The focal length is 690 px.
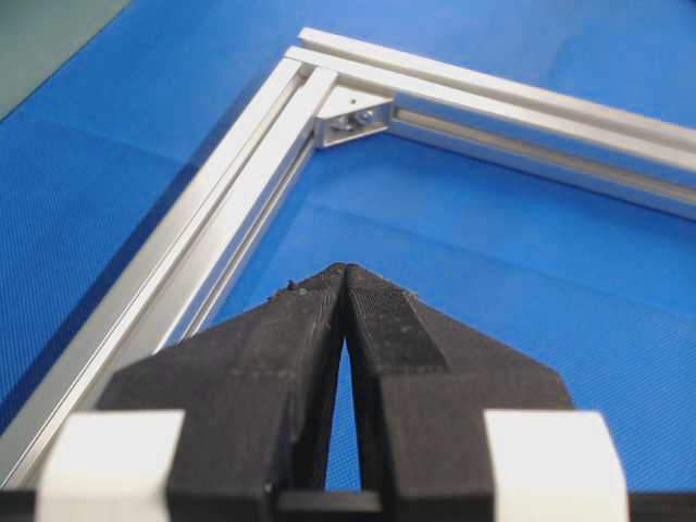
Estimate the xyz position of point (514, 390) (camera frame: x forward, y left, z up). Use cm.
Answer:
(7.1, -1.8, -1.4)

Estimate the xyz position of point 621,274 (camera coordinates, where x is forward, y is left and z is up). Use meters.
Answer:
(0.300, -0.124, -0.008)

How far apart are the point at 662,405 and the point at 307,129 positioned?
189 millimetres

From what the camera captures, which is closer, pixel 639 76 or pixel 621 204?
pixel 621 204

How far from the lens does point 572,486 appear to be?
0.199ft

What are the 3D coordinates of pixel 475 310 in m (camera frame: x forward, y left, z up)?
(0.283, -0.057, -0.022)

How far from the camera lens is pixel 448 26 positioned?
0.418 m

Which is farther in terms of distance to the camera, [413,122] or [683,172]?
[413,122]

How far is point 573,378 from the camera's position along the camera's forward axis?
0.265 m

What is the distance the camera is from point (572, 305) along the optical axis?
287 millimetres

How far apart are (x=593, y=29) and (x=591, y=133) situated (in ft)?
0.470

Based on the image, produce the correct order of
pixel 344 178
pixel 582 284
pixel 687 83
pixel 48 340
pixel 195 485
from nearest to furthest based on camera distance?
pixel 195 485 → pixel 48 340 → pixel 582 284 → pixel 344 178 → pixel 687 83

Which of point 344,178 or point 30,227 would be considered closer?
point 30,227

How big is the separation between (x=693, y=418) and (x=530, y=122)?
0.144m

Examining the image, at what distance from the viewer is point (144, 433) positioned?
0.215ft

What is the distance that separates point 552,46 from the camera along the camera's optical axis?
410 millimetres

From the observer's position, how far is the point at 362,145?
0.345m

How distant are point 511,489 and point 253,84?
1.099 ft

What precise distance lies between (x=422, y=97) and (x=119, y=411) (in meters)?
0.285

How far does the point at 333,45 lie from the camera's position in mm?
356

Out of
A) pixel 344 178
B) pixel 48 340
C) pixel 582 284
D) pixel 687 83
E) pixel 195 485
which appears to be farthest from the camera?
pixel 687 83

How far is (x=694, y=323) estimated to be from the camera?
0.285 metres

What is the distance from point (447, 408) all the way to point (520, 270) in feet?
0.784
